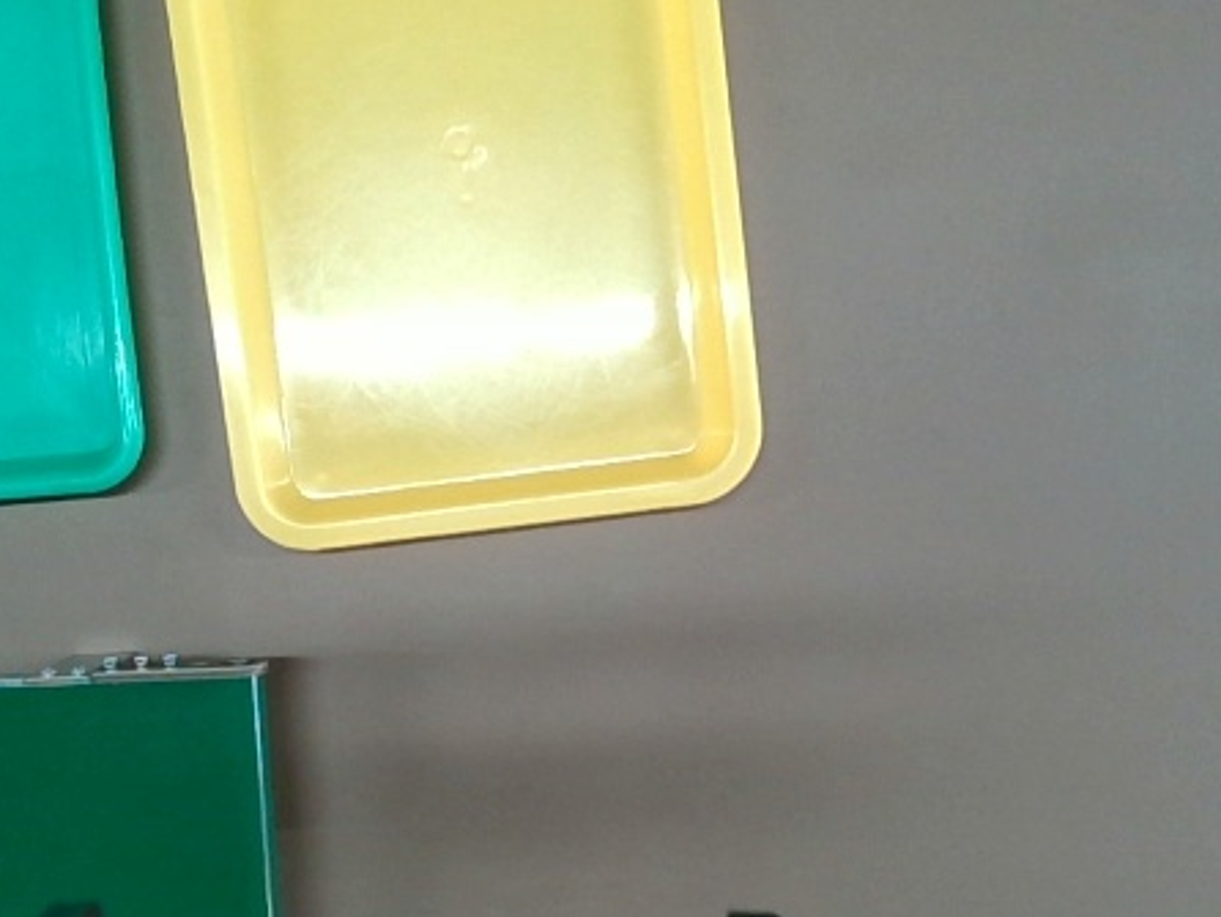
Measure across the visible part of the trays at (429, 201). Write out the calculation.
Actual span ~ 26.5 cm
Edge pixels: (199, 226), (738, 169)
Span in pixels = sqrt((738 - 199)**2 + (226 - 169)**2) = 542 px
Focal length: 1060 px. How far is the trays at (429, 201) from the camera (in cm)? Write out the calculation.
Depth = focal length * actual span / span in pixels = 1060 * 26.5 / 542 = 51.8 cm
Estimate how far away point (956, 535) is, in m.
0.55
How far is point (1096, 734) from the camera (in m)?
0.56
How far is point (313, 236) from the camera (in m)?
0.54
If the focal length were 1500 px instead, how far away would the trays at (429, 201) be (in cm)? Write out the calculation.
Depth = focal length * actual span / span in pixels = 1500 * 26.5 / 542 = 73.3 cm
